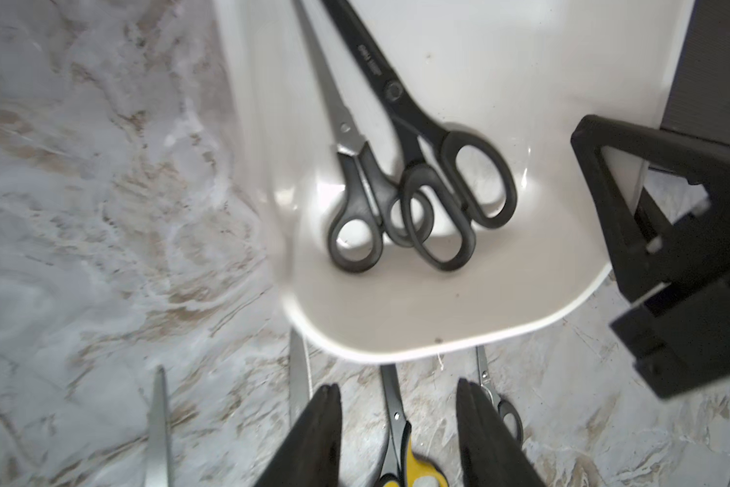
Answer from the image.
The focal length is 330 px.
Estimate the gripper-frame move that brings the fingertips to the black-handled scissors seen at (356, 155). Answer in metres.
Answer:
left: 0.027 metres, up: 0.028 metres and forward: 0.126 metres
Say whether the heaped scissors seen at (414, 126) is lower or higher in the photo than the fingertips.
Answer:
higher
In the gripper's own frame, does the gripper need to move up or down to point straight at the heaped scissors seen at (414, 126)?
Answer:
up
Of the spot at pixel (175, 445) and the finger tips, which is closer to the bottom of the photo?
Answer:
the spot at pixel (175, 445)
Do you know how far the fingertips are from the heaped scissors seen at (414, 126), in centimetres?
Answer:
13.6 centimetres
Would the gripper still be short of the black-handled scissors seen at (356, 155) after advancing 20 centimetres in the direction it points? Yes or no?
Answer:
no
